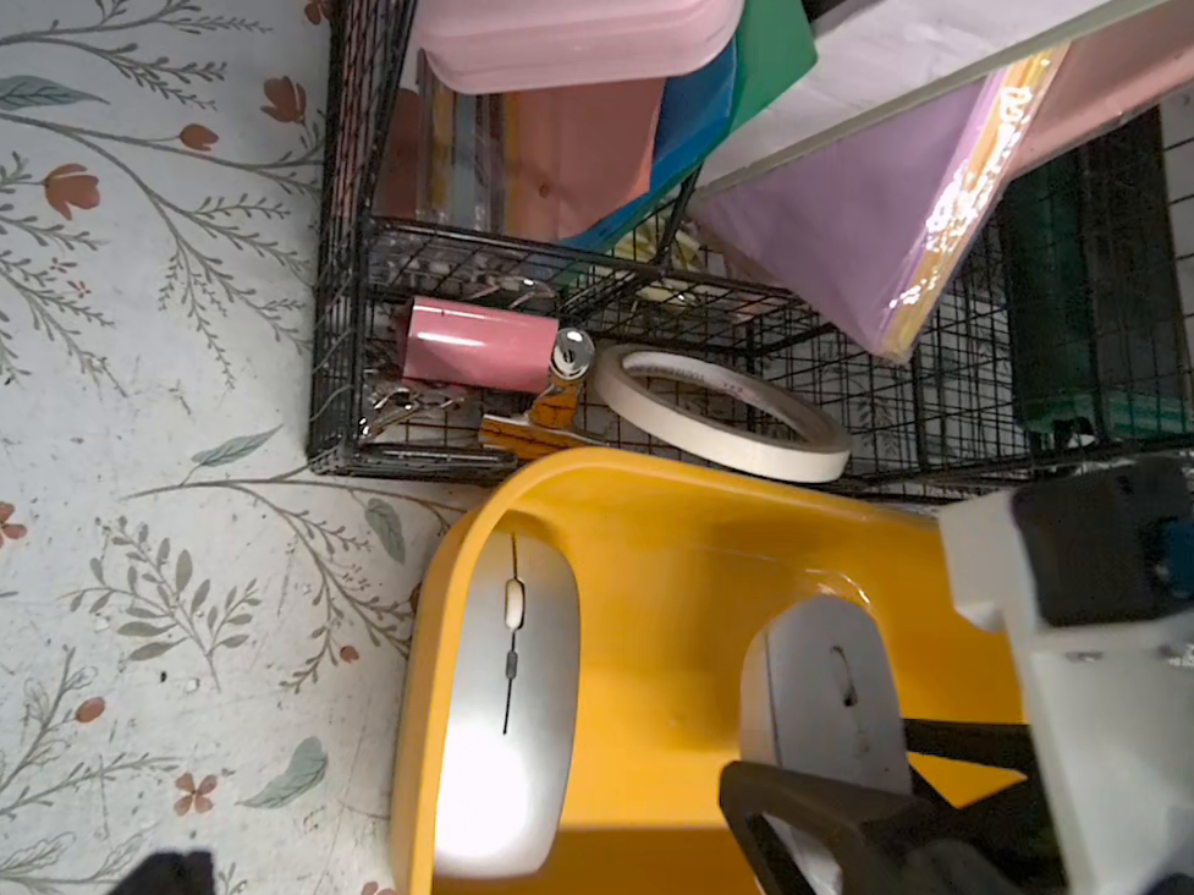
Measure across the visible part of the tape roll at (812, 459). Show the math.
True size ≈ 8.8 cm
Opposite edges: (591, 372), (849, 458)
Size in the image = √((849 - 591)² + (458 - 372)²) = 272 px
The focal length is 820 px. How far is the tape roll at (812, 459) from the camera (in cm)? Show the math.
Depth = focal length · true size / size in the image = 820 · 8.8 / 272 = 26.5 cm
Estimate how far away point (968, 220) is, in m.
0.217
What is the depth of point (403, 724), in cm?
25.6
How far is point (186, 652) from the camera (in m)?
0.254
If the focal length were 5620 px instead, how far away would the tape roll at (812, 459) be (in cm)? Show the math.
Depth = focal length · true size / size in the image = 5620 · 8.8 / 272 = 181.8 cm
